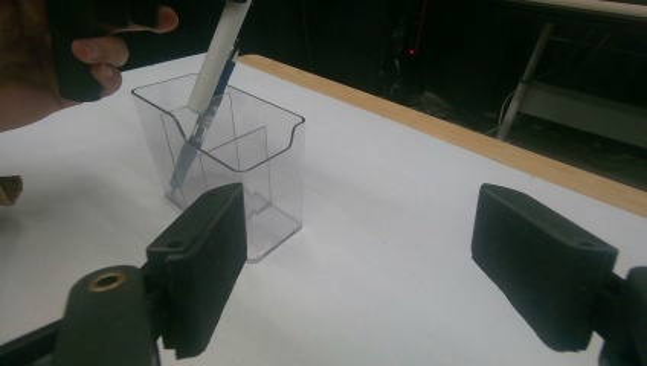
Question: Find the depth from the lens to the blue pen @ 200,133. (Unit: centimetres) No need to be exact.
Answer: roughly 26 centimetres

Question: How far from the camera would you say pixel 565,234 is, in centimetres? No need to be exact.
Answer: roughly 7 centimetres

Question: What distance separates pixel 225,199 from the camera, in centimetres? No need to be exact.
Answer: roughly 8 centimetres

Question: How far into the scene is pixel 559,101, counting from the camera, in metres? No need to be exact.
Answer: roughly 1.49 metres

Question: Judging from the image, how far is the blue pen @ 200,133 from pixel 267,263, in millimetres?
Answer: roughly 116 millimetres

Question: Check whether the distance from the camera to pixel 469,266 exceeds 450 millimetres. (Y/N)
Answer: N

